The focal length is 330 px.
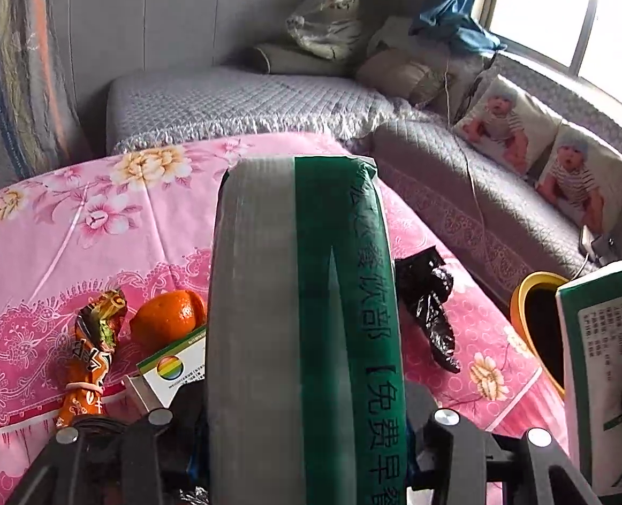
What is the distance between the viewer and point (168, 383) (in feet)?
0.706

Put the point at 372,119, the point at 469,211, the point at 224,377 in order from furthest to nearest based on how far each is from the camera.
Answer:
the point at 372,119
the point at 469,211
the point at 224,377

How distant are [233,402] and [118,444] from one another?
1.38 inches

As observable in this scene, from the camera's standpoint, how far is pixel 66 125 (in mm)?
994

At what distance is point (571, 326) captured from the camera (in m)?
0.143

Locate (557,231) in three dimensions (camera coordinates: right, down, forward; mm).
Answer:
(782, -78, 829)

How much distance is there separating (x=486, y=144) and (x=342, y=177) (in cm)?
136.8

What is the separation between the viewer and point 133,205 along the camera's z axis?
1.280 ft

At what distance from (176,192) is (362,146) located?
95.4 centimetres

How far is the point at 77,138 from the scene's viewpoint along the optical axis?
108.3cm

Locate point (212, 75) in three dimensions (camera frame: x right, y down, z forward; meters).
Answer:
(-0.476, -0.880, 1.404)

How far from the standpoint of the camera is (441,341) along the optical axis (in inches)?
10.94

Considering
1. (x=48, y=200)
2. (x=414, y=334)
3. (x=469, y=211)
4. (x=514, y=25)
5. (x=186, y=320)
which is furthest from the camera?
(x=514, y=25)

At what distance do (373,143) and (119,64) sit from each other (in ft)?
4.470

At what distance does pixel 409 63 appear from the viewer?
4.994 feet

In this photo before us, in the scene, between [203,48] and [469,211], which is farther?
[203,48]

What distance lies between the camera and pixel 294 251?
0.092 meters

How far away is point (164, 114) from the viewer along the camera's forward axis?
0.934m

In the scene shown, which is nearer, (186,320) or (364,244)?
(364,244)

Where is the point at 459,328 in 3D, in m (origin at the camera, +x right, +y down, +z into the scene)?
(0.154, 0.078, 0.312)

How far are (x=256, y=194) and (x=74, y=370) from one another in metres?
0.232

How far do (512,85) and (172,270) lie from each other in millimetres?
1553

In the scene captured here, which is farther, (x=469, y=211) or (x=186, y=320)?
(x=469, y=211)
